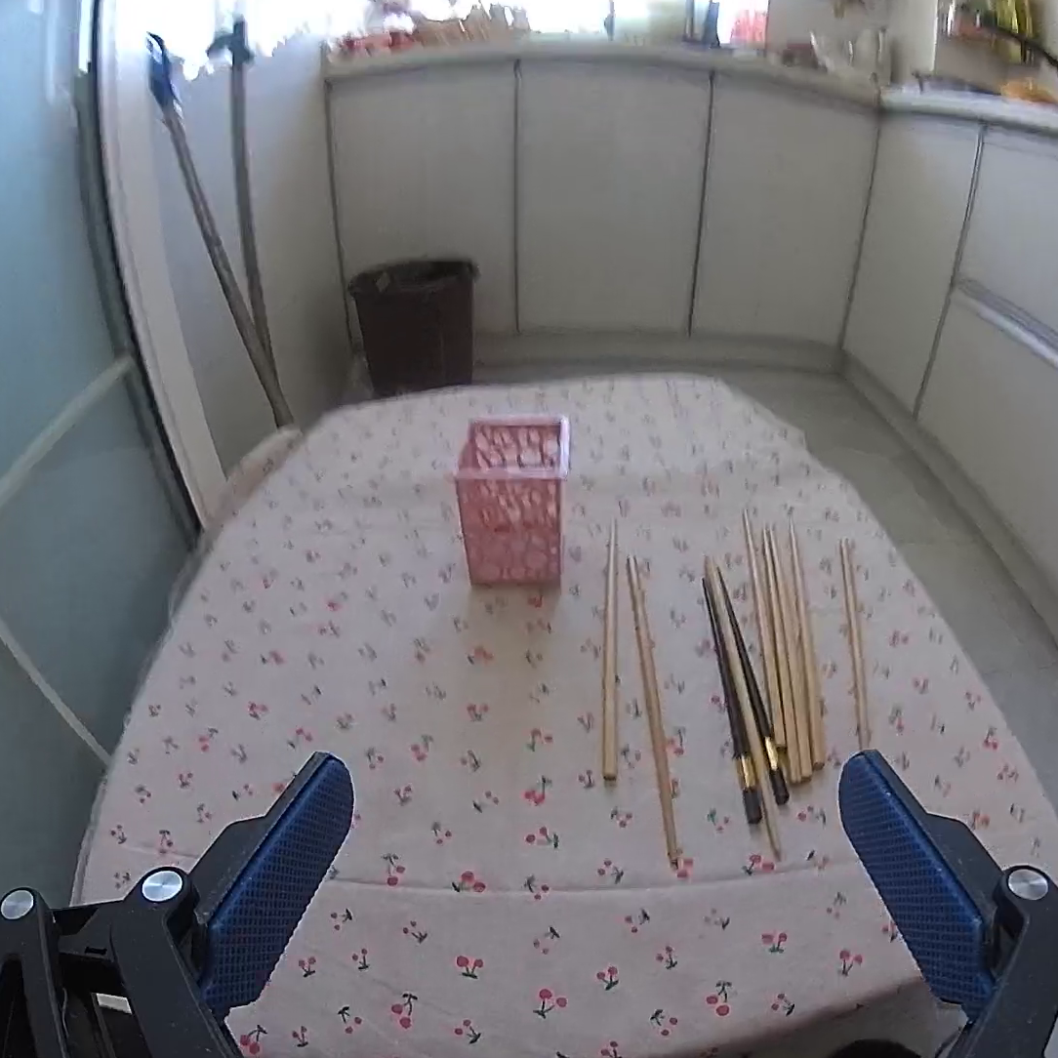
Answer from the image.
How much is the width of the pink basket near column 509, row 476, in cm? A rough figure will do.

7 cm

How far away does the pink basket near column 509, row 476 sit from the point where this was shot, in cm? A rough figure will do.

37 cm

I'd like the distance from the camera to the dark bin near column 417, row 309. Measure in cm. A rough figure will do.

97 cm

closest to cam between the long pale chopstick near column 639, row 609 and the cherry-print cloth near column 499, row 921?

the cherry-print cloth

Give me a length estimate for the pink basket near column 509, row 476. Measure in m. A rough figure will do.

0.12 m

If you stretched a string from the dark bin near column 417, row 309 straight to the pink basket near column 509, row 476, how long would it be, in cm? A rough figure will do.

79 cm

